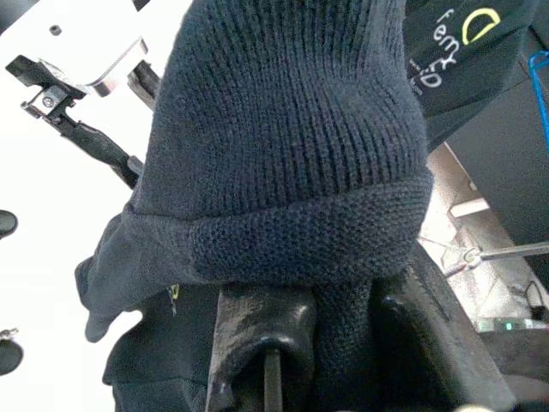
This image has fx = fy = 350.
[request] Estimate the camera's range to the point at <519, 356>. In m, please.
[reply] The camera is 0.964 m from the point at <519, 356>.
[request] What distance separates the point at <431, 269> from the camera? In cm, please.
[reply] Maybe 6.9 cm.
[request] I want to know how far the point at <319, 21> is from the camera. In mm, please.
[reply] I'd say 61 mm.
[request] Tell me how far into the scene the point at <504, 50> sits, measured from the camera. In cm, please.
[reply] Its depth is about 58.8 cm.
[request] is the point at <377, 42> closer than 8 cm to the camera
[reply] Yes.
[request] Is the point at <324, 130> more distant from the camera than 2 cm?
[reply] Yes.
